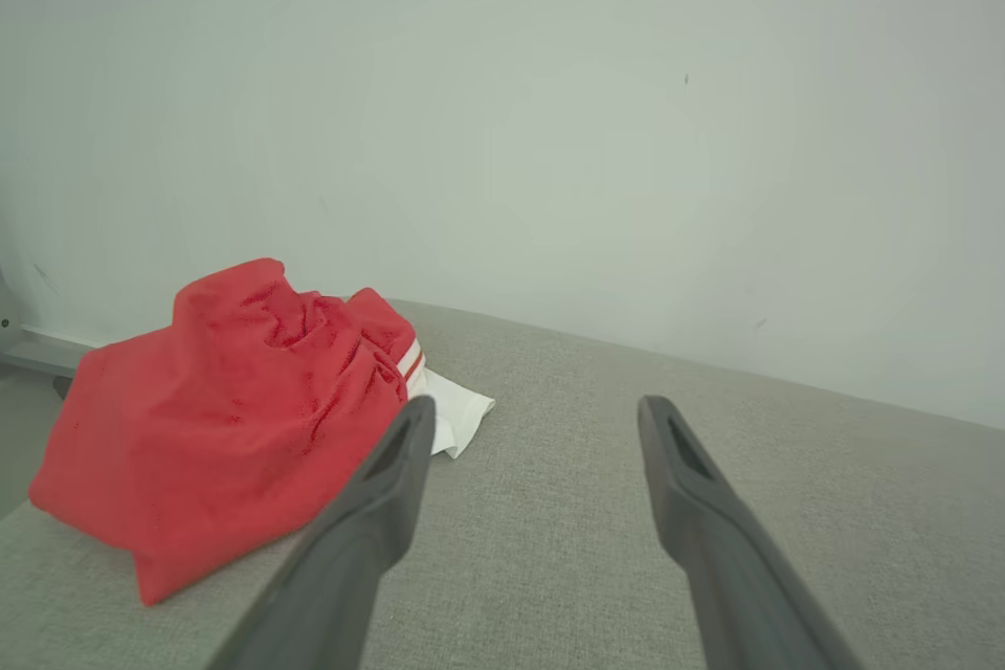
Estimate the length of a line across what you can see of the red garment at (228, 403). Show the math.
Real span ~ 16.8 cm
Opposite edges: (104, 541), (325, 297)
Apparent span = sqrt((325 - 104)**2 + (541 - 297)**2) = 329 px
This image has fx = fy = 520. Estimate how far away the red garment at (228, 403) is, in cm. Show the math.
Depth = focal length * real span / apparent span = 520 * 16.8 / 329 = 26.6 cm
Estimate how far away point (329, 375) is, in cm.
29.3
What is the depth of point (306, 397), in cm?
27.4
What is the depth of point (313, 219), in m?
0.651
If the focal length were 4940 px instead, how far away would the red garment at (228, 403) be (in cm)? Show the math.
Depth = focal length * real span / apparent span = 4940 * 16.8 / 329 = 252.3 cm
